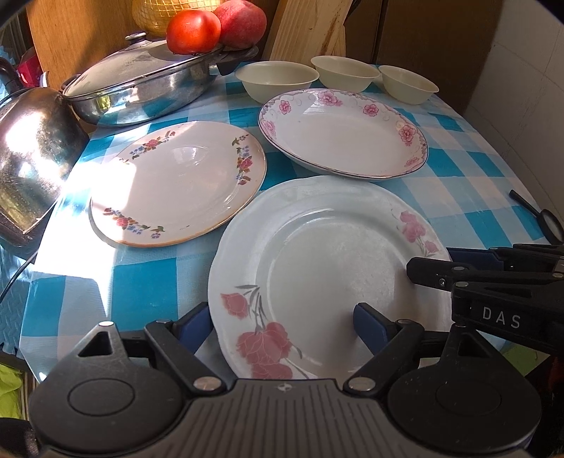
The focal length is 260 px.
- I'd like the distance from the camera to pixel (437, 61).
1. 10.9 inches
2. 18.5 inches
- 2.
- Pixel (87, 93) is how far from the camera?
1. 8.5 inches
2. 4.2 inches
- 1.
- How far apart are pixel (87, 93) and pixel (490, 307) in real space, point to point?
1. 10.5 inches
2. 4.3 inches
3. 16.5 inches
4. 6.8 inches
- 3.
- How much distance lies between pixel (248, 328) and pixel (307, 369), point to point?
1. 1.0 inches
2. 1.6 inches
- 2.
